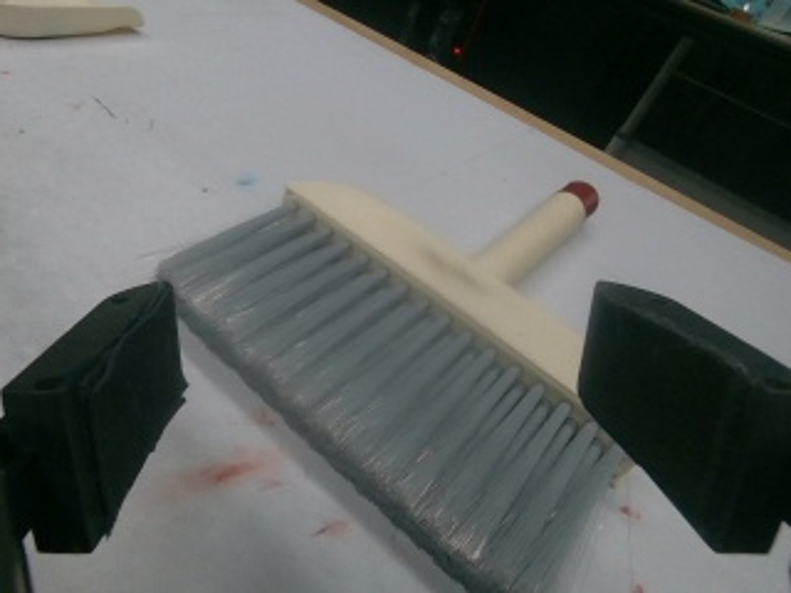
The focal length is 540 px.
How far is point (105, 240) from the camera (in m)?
0.201
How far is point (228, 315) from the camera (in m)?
0.170
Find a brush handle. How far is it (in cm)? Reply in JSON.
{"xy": [510, 255], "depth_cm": 23.9}
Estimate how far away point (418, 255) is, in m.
0.205
